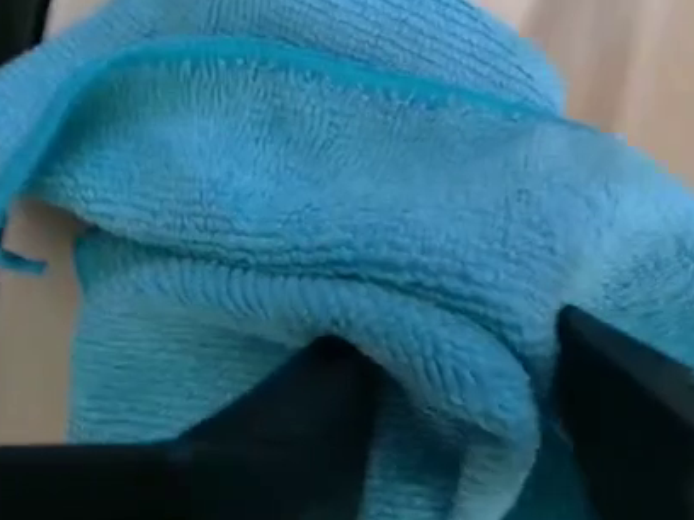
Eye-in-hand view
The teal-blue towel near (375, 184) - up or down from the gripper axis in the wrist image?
up
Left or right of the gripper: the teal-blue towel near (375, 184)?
left
